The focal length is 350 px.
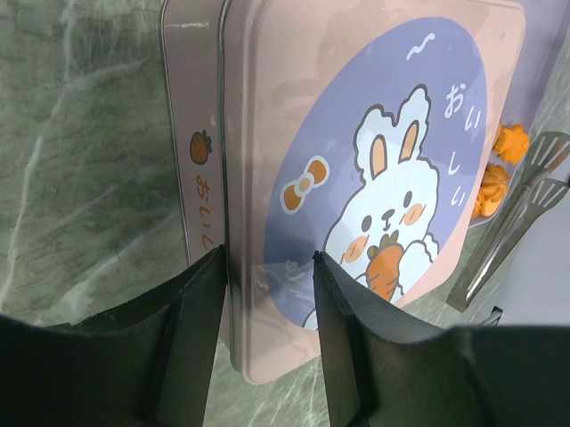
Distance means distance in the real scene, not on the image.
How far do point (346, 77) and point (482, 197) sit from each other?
0.336m

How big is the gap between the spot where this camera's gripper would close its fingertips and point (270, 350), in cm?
5.1

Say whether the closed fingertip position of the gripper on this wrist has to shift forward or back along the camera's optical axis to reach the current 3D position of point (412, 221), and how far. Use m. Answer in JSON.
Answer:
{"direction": "forward", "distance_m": 0.047}

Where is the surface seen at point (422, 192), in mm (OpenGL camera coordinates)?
(76, 13, -189)

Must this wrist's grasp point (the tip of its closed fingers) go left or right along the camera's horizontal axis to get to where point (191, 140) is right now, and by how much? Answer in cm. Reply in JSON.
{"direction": "left", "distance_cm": 3.1}

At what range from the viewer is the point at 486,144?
0.699 ft

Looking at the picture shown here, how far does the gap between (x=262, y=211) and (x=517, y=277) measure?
2.496 feet

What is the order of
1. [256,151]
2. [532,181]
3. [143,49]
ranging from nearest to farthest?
[256,151] → [143,49] → [532,181]

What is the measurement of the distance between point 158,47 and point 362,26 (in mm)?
83

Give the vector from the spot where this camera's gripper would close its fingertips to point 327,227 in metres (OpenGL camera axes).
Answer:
(0.025, 0.013, -0.003)

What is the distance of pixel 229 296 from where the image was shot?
150 mm

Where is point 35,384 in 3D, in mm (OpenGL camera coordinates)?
(-29, -20, -41)

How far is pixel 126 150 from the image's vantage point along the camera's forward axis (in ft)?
0.493

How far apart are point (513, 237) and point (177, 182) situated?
0.592m

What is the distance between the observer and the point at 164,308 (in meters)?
0.083

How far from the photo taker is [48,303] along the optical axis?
0.153 m

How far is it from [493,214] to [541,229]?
0.319 meters

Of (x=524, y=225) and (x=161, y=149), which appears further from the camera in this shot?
(x=524, y=225)

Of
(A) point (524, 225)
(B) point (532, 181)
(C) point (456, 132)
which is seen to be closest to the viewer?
(C) point (456, 132)

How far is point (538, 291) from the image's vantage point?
2.222 ft

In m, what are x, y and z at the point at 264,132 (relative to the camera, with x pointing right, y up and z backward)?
(-0.006, 0.027, -0.113)

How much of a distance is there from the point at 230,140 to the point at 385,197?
0.284 ft

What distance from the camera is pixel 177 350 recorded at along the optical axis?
0.082m

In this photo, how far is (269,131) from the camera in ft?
0.374

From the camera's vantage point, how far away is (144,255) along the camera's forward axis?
174mm

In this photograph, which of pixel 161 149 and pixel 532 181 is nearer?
pixel 161 149

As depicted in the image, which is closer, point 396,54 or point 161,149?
point 396,54
